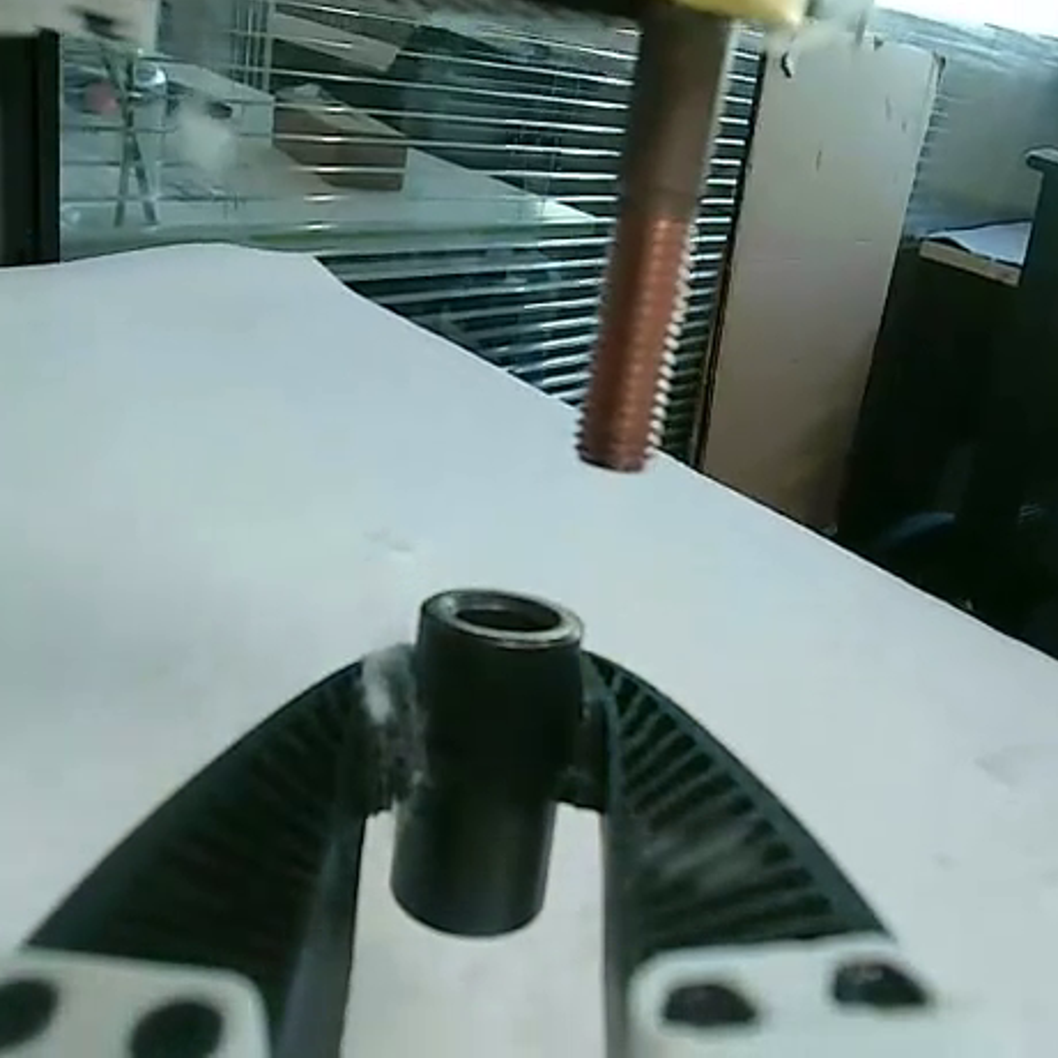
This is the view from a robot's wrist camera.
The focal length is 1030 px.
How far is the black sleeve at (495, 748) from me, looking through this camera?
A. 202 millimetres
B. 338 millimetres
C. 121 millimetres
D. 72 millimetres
C. 121 millimetres
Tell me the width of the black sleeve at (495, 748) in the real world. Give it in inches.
0.8 inches.
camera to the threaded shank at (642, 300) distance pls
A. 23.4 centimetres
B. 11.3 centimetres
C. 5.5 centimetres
B. 11.3 centimetres
